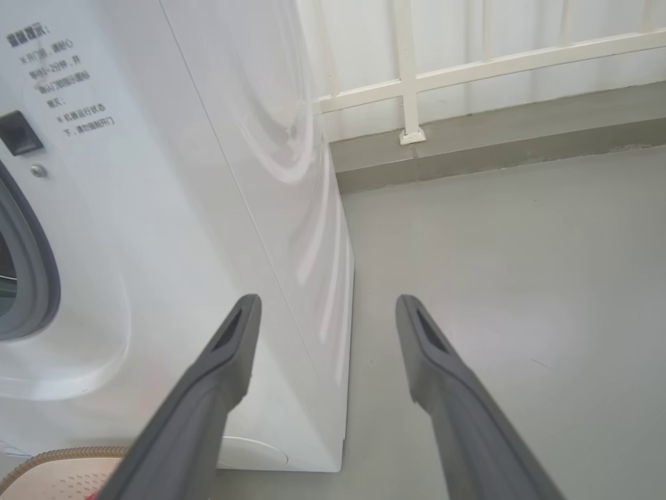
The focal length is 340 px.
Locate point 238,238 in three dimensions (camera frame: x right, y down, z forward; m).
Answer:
(-0.062, -0.007, 0.218)

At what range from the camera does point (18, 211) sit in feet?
0.692

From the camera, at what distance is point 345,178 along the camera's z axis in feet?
3.093

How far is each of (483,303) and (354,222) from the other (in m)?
0.369

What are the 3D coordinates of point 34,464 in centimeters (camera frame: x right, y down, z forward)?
(-35.9, 26.0, 37.2)

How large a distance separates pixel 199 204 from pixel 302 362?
190 millimetres

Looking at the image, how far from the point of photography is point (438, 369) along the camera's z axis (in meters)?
0.075

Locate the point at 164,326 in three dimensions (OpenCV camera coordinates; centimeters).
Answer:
(-12.5, 5.6, 24.3)

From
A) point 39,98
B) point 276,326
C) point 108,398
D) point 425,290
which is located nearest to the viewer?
point 39,98

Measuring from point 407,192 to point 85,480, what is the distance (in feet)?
2.805

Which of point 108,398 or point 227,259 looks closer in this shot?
point 227,259

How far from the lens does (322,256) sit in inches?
17.15

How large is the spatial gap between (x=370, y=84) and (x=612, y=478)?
936 mm

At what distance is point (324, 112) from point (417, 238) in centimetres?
44.1

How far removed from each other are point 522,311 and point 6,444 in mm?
850

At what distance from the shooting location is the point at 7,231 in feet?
0.714

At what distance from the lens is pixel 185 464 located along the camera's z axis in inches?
2.14

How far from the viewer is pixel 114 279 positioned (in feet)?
0.749

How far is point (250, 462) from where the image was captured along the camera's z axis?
15.66 inches

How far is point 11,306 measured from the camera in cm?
28.2

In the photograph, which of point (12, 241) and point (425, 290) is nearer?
point (12, 241)

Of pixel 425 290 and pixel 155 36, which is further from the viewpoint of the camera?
pixel 425 290

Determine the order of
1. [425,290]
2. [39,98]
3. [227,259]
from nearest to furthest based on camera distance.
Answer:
[39,98], [227,259], [425,290]
